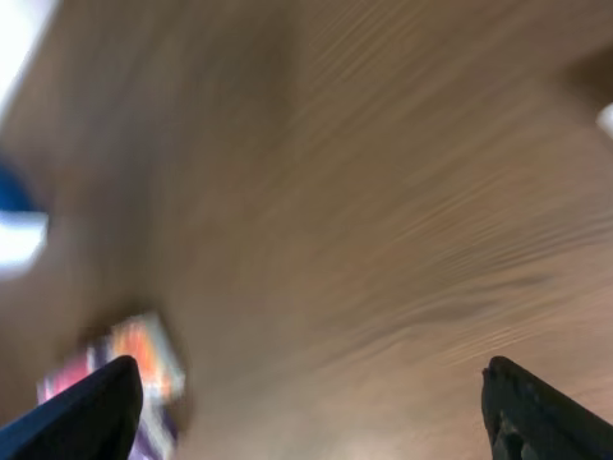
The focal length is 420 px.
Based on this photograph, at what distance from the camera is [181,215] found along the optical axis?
1.262ft

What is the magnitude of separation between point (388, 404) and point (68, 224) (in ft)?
1.28

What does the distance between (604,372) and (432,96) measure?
0.657 feet

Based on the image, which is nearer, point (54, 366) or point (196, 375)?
point (196, 375)

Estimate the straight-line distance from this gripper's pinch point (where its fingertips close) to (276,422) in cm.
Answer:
32.5

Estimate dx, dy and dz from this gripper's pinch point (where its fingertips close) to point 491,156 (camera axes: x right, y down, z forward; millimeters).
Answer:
(114, -80, 160)

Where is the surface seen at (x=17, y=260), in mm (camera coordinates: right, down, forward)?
(-338, 35, 479)

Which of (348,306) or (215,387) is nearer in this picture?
(348,306)

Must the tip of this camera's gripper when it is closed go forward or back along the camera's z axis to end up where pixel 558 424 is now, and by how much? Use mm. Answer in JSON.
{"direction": "back", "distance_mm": 29}

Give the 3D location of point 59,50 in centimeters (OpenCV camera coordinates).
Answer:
(-25.0, -18.2, 41.4)

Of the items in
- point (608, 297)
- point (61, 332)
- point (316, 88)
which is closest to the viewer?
point (608, 297)

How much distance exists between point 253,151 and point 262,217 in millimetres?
54

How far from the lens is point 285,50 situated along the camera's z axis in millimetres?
303

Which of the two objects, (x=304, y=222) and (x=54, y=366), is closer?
(x=304, y=222)

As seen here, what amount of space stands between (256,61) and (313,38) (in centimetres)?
5.0

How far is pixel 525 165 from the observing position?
247mm

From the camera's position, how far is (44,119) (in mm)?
448

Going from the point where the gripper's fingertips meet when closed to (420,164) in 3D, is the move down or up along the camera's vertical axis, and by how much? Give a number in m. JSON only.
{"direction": "up", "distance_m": 0.078}

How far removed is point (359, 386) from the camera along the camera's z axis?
1.096 ft

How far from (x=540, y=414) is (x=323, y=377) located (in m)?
0.29

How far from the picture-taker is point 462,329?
28.6 cm

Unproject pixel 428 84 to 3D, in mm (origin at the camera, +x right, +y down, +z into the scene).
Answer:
(78, -92, 263)

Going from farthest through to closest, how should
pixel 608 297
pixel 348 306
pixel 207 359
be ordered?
pixel 207 359
pixel 348 306
pixel 608 297

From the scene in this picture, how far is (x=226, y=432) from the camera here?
419mm

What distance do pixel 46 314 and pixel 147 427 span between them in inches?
8.59

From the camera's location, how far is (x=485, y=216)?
0.864ft

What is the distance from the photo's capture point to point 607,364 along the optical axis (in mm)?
250
